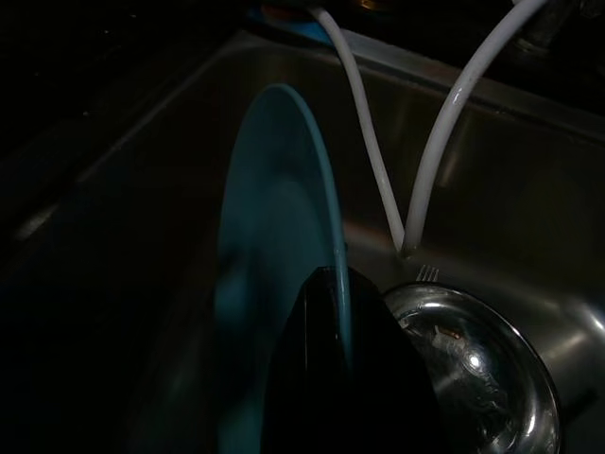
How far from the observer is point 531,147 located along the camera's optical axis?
34.8 centimetres

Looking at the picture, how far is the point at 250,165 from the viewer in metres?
0.203

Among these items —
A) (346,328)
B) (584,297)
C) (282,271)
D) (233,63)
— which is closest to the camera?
(346,328)

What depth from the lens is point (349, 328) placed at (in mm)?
72

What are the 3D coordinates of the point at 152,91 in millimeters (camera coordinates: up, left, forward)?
(75, 86, 222)

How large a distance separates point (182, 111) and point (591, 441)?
0.479m

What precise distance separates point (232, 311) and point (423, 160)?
5.87 inches

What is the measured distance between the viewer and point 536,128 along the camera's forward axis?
339mm

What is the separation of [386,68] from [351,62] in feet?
0.109

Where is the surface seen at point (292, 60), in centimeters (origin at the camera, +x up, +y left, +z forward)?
(13.9, 0.6, 33.1)

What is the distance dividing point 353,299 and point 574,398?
45.4 cm

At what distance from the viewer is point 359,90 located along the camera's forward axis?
33.7 cm

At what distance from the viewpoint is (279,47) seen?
32.5cm

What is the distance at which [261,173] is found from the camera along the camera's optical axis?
19.5cm

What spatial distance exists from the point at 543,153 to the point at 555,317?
206mm

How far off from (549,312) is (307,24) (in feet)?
1.353

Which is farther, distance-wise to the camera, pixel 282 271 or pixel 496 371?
pixel 496 371

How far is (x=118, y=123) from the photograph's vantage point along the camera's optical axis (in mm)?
198

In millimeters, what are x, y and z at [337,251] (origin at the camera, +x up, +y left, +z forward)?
(-7, -8, 83)

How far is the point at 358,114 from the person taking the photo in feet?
1.140

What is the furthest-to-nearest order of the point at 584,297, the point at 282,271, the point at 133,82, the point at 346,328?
the point at 584,297
the point at 133,82
the point at 282,271
the point at 346,328

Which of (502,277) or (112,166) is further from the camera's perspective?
(502,277)

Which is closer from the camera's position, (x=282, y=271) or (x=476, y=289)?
(x=282, y=271)
